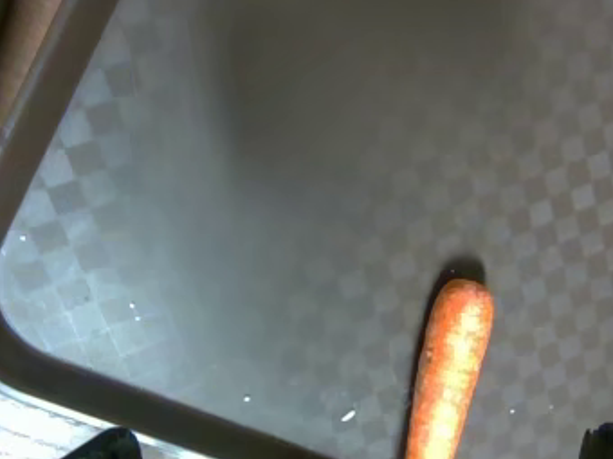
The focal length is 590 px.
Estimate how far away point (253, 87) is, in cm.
24.5
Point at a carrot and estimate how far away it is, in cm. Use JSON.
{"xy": [458, 328], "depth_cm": 26.5}
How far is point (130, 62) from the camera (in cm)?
23.2
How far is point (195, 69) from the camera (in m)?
0.24
